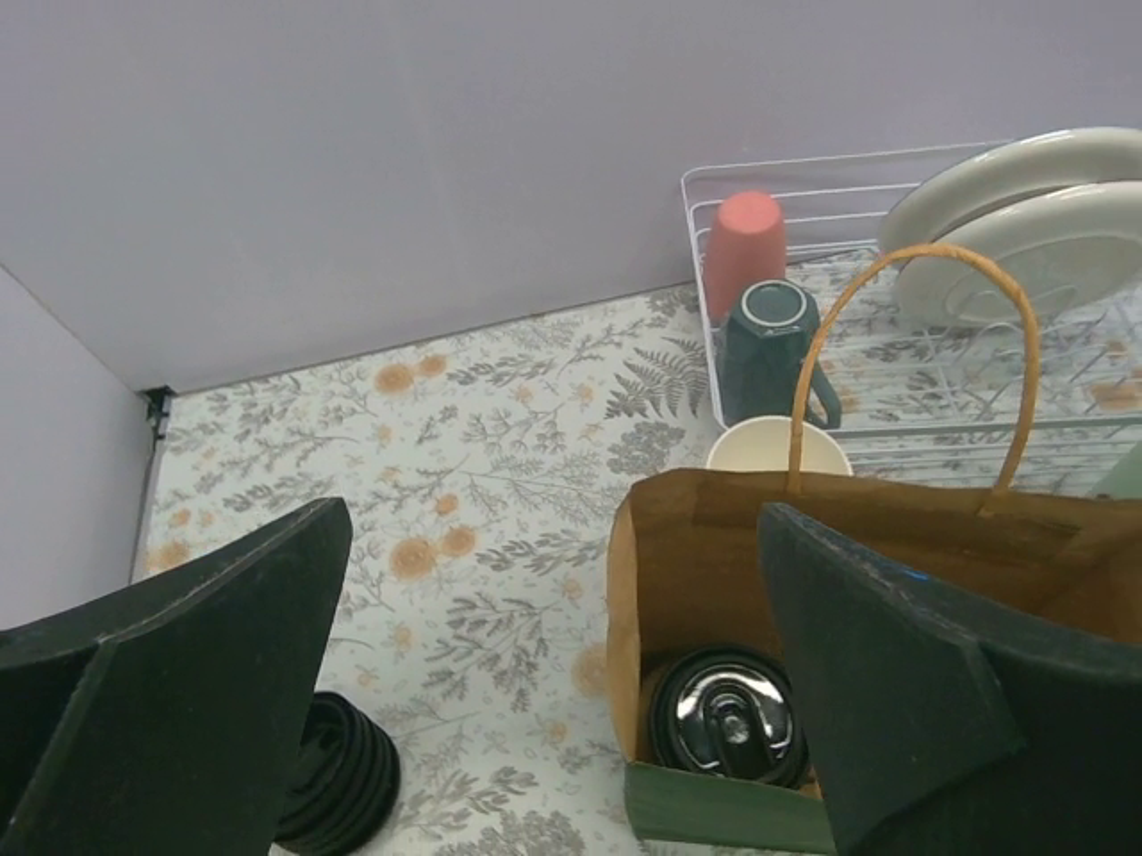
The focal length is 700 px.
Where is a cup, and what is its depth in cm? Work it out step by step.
Location: (746, 232)
Endpoints: (705, 258), (784, 258)
Apparent size = 784 - 705 = 79 px
Real size ≈ 6.7 cm
Distance from the camera = focal length × real size / apparent size = 700 × 6.7 / 79 = 59.4 cm
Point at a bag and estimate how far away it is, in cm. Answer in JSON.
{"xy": [1057, 557], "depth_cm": 29.7}
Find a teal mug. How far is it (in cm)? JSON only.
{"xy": [771, 329], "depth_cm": 51.3}
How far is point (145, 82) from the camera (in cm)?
50.6
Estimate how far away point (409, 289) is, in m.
0.698
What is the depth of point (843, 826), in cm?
10.6
